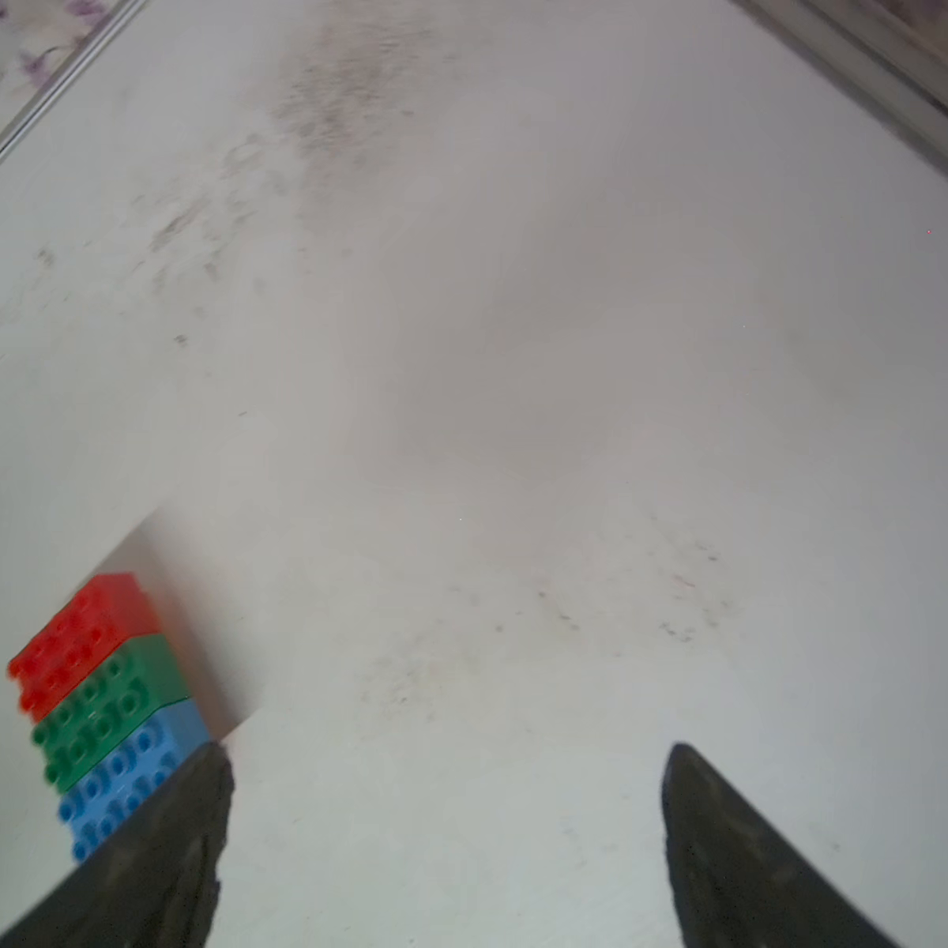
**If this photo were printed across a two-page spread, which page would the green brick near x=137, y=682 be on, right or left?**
Left

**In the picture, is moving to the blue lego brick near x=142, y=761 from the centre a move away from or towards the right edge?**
Away from

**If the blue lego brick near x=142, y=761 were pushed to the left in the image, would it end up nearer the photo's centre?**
No

